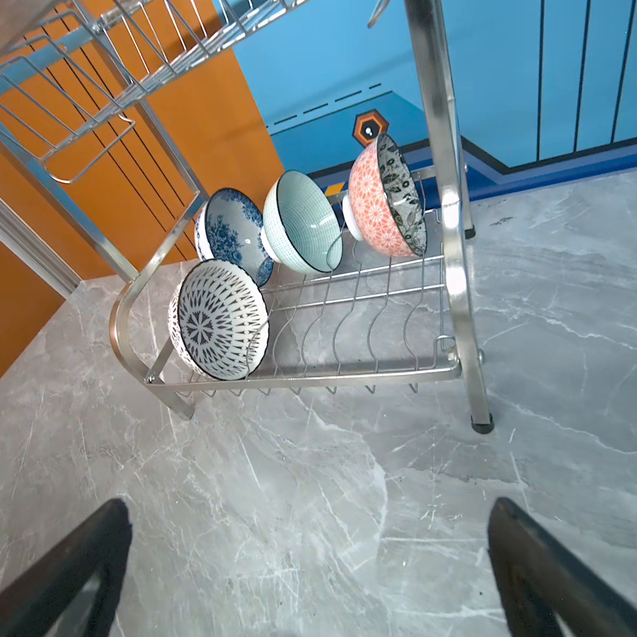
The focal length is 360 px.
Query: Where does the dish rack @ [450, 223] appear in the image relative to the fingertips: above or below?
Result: In the image, the dish rack @ [450, 223] is above the fingertips.
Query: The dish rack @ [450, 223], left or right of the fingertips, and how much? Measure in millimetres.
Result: About 82 millimetres right, I think.
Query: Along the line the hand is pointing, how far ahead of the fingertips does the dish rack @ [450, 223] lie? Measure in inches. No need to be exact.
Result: Close to 6 inches.
